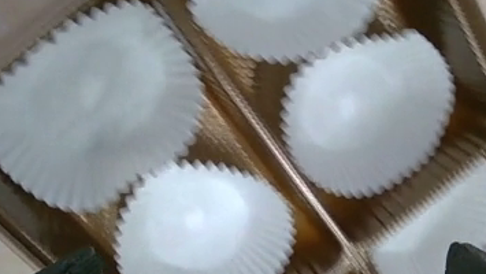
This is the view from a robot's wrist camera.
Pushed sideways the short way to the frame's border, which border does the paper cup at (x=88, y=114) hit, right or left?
Left.
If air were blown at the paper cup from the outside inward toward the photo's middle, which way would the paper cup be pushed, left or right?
Right.
